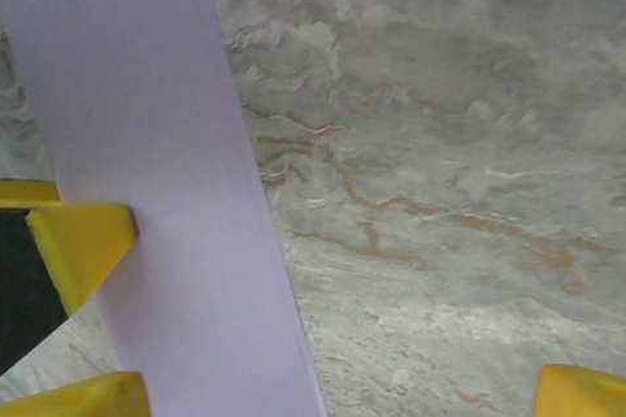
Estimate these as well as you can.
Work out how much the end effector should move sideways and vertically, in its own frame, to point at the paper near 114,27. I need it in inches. 3in left, 2in up
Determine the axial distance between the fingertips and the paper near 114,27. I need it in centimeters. 14cm
